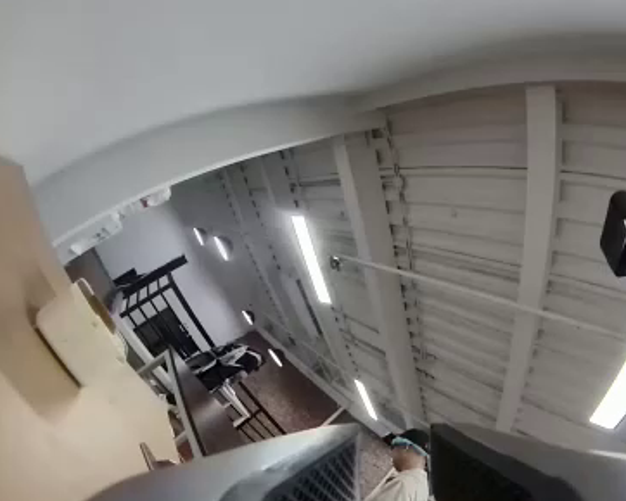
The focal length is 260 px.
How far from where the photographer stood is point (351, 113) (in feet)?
5.62

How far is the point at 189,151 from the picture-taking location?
1329 millimetres

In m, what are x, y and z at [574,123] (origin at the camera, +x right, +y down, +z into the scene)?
(1.147, -0.675, 0.808)

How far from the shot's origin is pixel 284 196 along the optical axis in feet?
11.01

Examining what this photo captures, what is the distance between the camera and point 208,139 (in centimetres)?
135.9

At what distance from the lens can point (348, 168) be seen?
196.9 centimetres

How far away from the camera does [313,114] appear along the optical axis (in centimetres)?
159.7

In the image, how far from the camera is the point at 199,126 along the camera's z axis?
1.32 m

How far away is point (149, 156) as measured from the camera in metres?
1.24

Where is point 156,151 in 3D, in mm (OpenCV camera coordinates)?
(-773, -498, 1250)

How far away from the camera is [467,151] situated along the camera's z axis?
4.478 ft
